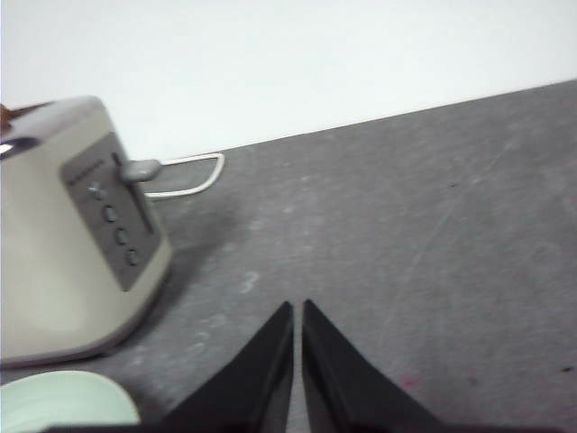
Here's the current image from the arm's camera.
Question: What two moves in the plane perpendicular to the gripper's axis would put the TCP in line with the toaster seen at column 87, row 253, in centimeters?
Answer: Move 15.1 centimeters left and 6.0 centimeters down.

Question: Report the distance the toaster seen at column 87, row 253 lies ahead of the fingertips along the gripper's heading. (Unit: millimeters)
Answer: Roughly 162 millimeters ahead of the tips.

